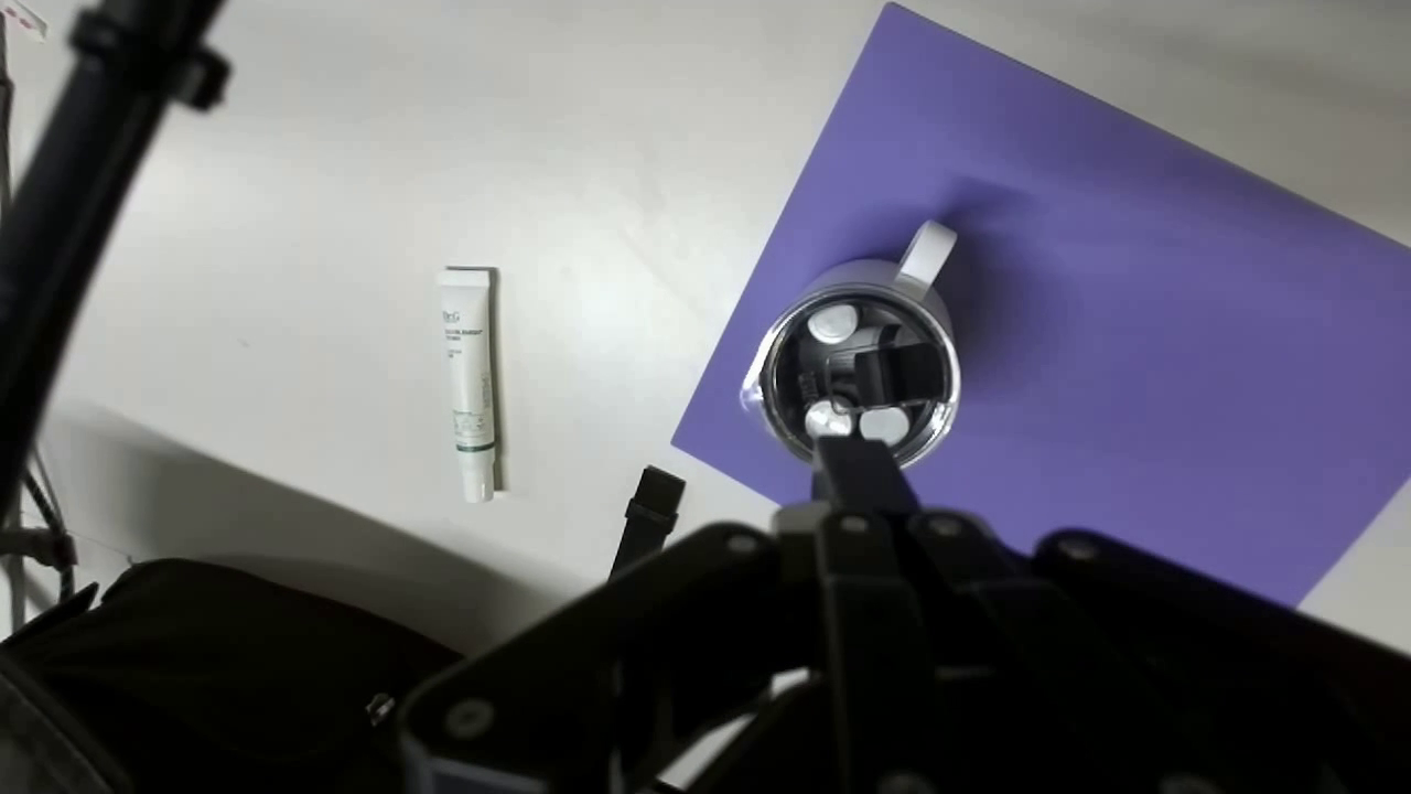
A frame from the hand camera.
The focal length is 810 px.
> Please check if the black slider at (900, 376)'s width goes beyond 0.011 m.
yes
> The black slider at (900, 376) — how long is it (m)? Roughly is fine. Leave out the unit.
0.04
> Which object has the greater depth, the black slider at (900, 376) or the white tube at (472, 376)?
white tube
